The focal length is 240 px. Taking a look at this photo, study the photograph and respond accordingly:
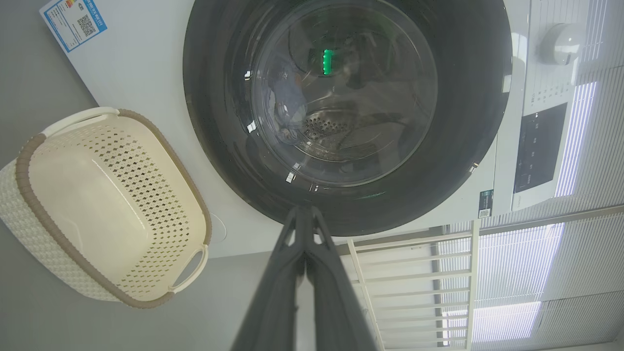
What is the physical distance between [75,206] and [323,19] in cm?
53.0

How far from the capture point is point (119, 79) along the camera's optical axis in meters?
0.432

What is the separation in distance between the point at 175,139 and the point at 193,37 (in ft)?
0.669

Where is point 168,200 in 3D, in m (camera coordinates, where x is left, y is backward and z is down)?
(0.310, -0.510, 0.054)

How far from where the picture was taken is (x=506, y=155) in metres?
0.417

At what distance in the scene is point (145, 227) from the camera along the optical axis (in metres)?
0.523

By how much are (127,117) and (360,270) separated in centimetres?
187.3

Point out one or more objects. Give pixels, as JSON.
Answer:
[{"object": "white rail", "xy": [472, 283]}]

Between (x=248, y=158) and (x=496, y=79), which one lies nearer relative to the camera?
(x=496, y=79)

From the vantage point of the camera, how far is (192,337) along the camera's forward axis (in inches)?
22.38

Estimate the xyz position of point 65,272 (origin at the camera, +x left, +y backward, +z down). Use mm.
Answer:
(335, -300, 131)

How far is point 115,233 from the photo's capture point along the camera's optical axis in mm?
462

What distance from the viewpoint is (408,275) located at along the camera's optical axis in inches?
72.05

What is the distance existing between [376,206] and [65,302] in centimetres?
55.0

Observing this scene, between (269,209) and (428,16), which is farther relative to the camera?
(269,209)

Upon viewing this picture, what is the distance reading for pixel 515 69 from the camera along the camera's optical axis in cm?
35.4

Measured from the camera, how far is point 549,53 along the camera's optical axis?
0.340m
